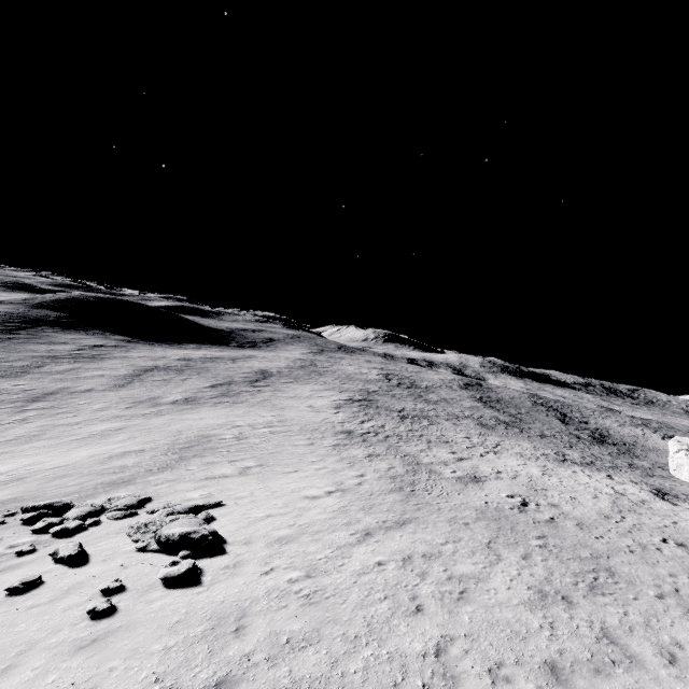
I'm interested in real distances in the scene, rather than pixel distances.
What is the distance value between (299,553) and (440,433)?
30.1 m

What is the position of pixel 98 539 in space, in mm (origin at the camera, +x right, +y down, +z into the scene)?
(-8530, 6775, 11945)

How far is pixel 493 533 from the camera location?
13055 mm

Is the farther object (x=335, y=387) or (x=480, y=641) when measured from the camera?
(x=335, y=387)

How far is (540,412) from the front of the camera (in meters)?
68.9

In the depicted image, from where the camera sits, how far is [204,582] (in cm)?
919

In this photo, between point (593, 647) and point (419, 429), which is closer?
point (593, 647)

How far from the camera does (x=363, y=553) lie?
10820mm

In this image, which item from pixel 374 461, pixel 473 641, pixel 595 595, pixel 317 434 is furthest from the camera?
pixel 317 434

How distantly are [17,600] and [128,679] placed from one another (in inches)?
199

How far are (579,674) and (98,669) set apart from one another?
9.13 metres

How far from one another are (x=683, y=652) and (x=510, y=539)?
209 inches

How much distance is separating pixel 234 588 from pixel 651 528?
18317mm

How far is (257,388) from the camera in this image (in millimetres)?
52750

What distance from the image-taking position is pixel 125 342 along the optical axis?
78562mm

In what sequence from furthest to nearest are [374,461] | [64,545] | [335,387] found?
[335,387], [374,461], [64,545]

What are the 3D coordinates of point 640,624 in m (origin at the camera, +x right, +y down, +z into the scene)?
(7.10, 6.74, 8.28)

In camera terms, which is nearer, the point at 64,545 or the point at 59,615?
the point at 59,615

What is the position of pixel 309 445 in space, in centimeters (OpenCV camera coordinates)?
(-278, 799, 2736)

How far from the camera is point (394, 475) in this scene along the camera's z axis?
20547mm

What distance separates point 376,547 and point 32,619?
8866 millimetres

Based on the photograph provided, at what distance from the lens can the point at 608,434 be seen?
60625 millimetres

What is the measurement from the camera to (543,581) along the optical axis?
9844 millimetres
